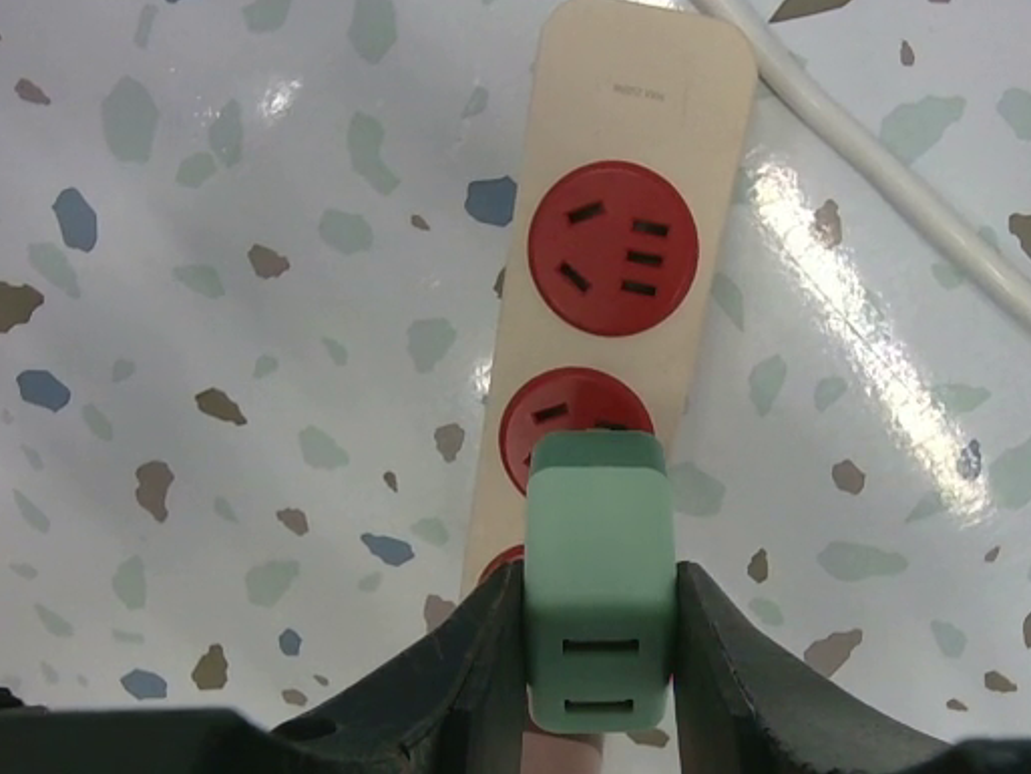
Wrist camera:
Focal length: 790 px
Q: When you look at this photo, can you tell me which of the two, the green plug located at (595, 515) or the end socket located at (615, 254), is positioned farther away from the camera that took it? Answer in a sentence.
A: Given the green plug located at (595, 515) and the end socket located at (615, 254), the farther one from the lens is the end socket.
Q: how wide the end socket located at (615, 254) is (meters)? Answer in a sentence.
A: The width of the end socket located at (615, 254) is 0.04 meters.
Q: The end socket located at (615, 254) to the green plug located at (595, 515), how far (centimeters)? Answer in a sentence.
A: Measured in 3D, the distance from the end socket located at (615, 254) to the green plug located at (595, 515) is 6 centimeters.
